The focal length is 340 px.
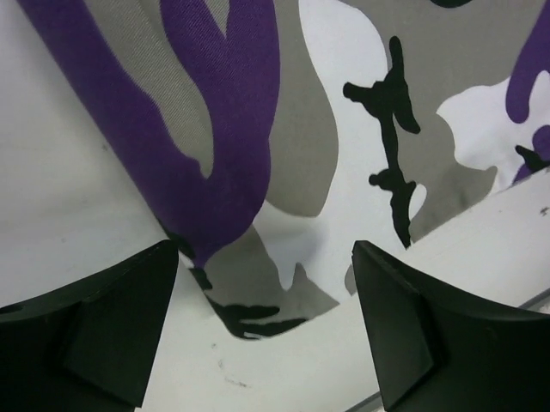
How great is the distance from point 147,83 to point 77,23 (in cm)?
3.1

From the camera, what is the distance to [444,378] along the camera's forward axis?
0.226 feet

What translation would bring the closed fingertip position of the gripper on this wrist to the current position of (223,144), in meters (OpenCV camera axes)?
(-0.020, -0.048, 0.019)

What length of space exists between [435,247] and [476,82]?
0.397 feet

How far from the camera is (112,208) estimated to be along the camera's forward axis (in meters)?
0.17

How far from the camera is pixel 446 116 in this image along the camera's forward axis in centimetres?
20.2

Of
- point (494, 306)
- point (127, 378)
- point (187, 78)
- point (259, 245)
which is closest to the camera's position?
point (494, 306)

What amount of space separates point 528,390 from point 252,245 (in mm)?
162

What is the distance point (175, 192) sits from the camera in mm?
172

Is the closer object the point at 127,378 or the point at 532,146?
the point at 127,378

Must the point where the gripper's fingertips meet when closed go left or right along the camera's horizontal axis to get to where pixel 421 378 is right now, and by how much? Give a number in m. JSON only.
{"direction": "right", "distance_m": 0.040}

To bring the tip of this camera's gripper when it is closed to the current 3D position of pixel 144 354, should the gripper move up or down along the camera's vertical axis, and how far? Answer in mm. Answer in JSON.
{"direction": "down", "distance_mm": 34}

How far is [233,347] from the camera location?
23.8 centimetres

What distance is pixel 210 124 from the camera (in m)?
0.16

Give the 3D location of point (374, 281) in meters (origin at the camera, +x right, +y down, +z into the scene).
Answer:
(0.034, 0.026, 0.116)

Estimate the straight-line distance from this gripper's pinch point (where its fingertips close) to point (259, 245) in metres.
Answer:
0.06

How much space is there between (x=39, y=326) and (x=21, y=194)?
124mm

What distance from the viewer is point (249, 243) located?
20.1 cm

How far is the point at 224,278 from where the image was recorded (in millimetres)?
206

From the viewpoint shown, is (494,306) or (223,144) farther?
(223,144)

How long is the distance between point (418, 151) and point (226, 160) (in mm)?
119

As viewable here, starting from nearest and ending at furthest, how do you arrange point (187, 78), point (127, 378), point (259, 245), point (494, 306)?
1. point (494, 306)
2. point (127, 378)
3. point (187, 78)
4. point (259, 245)

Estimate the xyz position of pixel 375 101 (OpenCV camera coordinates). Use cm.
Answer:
(5.5, -5.8, 18.6)

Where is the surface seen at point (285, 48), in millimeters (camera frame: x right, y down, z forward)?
(4, -76, 160)

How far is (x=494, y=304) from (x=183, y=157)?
0.14 metres

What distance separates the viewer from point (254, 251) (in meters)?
0.20
